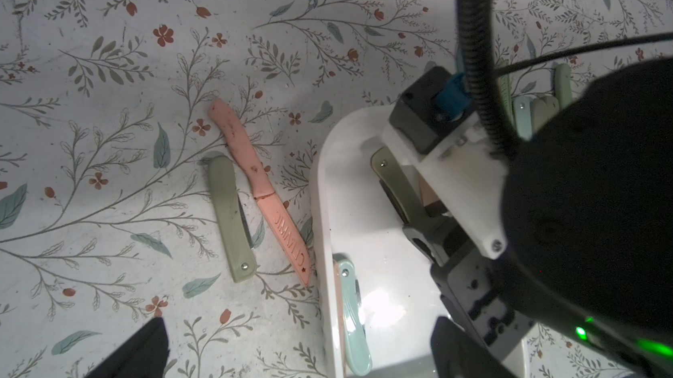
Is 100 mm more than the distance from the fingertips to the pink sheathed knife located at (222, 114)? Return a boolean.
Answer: false
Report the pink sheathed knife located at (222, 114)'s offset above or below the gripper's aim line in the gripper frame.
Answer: 29 mm up
